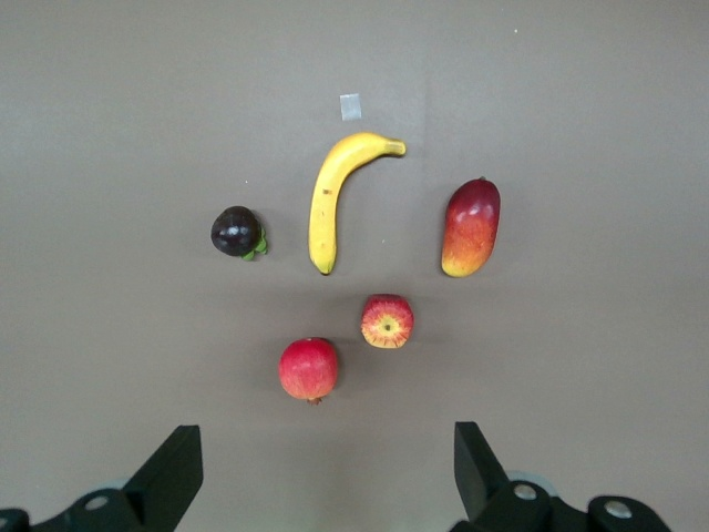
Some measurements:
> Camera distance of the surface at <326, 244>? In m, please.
0.531 m.
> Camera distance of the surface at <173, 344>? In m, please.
0.604 m.
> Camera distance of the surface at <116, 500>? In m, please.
0.104 m.
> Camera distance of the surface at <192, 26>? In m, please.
0.522 m.
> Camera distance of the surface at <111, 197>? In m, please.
0.567 m.
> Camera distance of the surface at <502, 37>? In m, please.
0.508 m.
